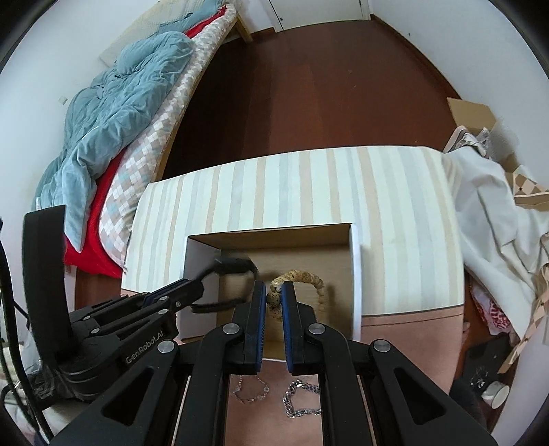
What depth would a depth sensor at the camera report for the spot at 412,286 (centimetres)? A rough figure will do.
19 centimetres.
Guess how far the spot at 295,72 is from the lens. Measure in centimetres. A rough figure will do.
100 centimetres.
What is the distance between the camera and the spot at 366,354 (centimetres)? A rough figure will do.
6 centimetres.
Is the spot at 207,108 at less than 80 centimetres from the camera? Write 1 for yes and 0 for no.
0
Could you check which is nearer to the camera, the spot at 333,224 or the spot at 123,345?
The spot at 123,345.
